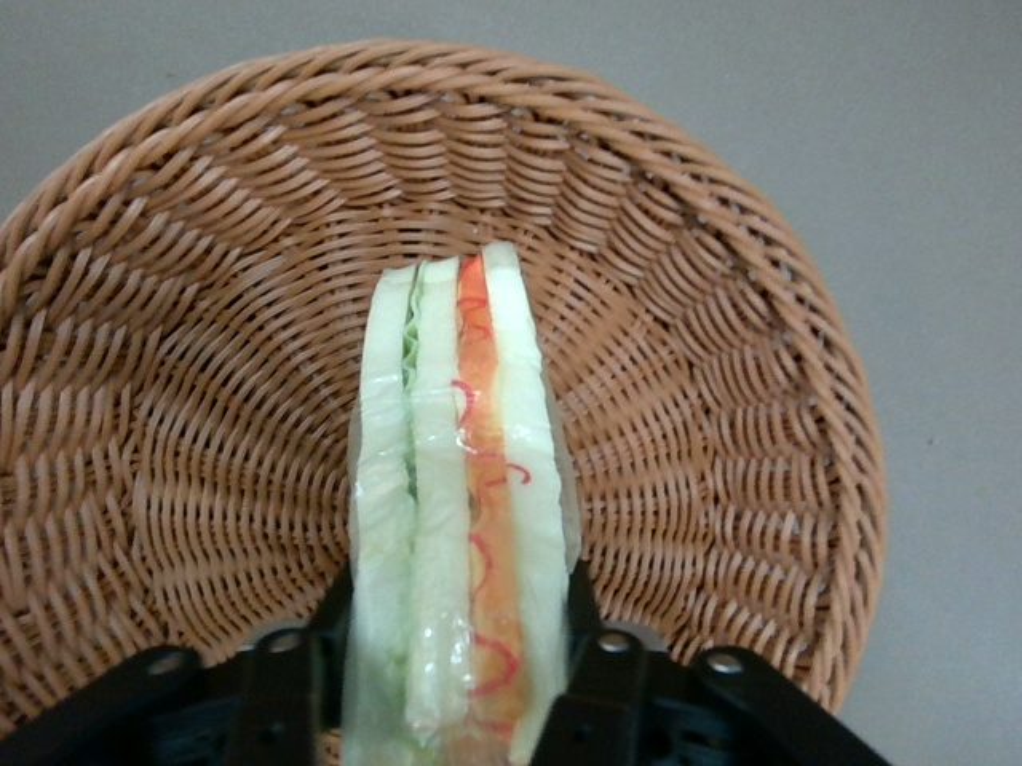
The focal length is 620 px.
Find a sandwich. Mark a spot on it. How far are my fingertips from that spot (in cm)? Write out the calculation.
Where the fingertips would meet: pixel (469, 589), depth ~ 16.3 cm
Sandwich: pixel (455, 495), depth ~ 14.1 cm
Forward = object depth - fingertip depth = 14.1 - 16.3 = -2.2 cm
Right of the fingertips ~ -0.1 cm
Down from the fingertips ~ -2.9 cm
Total distance = sqrt(forward**2 + right**2 + down**2) = sqrt((-2.2)**2 + (-0.1)**2 + (-2.9)**2) = 3.6 cm
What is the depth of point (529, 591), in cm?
13.4
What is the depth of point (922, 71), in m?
0.23
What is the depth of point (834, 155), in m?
0.23
